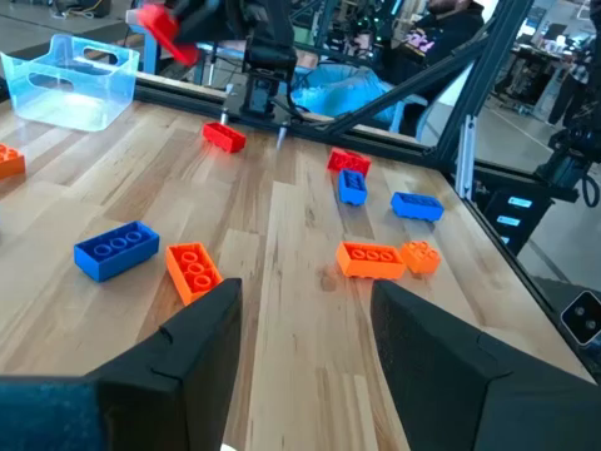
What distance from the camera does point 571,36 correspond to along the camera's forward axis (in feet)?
14.021

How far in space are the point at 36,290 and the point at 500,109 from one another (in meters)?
5.205

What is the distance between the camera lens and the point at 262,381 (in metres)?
0.288

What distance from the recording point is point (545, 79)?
4407mm

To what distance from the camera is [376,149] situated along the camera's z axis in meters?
0.779

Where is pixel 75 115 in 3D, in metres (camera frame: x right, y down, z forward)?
(-0.311, -0.152, 0.541)

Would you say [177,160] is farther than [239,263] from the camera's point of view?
Yes

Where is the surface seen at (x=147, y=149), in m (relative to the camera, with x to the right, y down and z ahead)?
(-0.214, -0.105, 0.551)

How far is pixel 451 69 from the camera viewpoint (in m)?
0.729

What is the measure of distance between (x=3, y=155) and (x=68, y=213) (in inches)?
4.14

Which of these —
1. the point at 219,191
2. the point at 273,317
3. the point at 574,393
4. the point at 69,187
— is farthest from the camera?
the point at 219,191

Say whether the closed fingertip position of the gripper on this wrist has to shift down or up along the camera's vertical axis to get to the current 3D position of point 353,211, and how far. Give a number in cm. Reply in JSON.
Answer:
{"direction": "up", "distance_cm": 4.0}

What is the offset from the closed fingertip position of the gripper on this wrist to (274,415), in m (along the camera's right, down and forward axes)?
(-0.021, 0.106, 0.158)

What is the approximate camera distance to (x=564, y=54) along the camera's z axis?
14.186ft

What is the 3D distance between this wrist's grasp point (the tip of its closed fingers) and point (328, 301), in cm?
27.8

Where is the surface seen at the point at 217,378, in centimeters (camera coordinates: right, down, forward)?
(-1.5, 2.8, 7.3)

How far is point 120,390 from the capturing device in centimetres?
3.5

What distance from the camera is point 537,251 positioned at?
2.548 meters

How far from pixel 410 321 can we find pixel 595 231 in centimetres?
368.6

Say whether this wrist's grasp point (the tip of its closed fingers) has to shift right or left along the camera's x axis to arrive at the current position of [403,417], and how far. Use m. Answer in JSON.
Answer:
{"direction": "right", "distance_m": 0.019}

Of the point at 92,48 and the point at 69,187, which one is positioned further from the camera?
the point at 92,48

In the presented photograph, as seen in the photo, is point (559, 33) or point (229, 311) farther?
point (559, 33)

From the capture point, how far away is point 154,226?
1.342 ft

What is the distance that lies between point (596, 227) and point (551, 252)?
3.014 feet

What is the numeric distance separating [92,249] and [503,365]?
0.336 meters

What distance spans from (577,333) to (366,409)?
26.1cm

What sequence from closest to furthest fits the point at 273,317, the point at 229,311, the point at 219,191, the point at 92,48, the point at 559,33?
the point at 229,311 < the point at 273,317 < the point at 219,191 < the point at 92,48 < the point at 559,33
